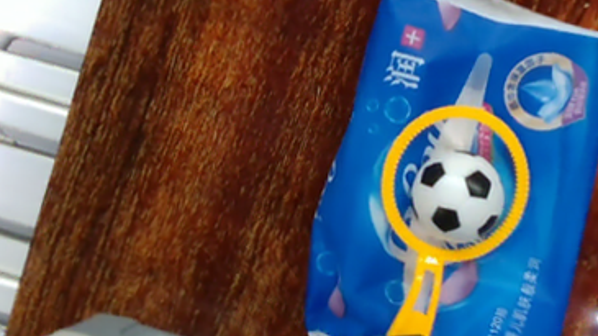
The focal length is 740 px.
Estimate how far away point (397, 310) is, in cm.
28.4
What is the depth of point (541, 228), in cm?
28.9
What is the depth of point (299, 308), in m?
0.329
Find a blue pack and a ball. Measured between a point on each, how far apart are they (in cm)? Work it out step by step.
Blue pack: pixel (464, 49), depth ≈ 28.7 cm
Ball: pixel (457, 187), depth ≈ 27.1 cm
Offset in the image plane ≈ 5.3 cm
Depth offset = 28.7 − 27.1 = 1.6 cm
Total distance = √(offset in the image plane² + depth offset²) = √(5.3² + 1.6²) = 5.5 cm
